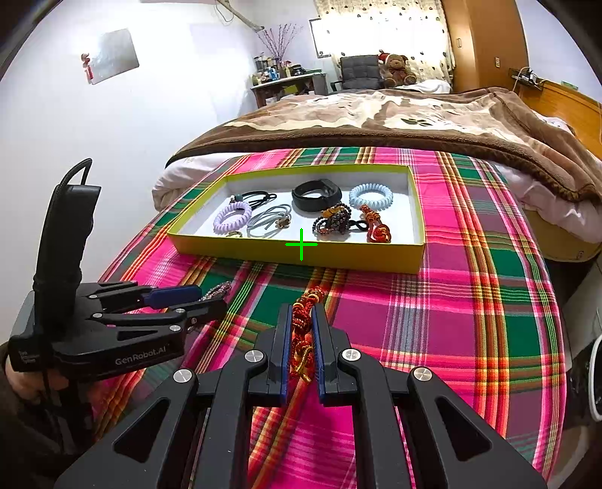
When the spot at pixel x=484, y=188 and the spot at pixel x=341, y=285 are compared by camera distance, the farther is the spot at pixel x=484, y=188.
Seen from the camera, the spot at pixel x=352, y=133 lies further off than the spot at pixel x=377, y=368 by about 44.3 cm.
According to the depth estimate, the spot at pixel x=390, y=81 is 170.5 cm from the camera.
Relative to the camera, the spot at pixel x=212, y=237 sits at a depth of 21.9 cm.
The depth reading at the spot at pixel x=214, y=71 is 151.9 cm.
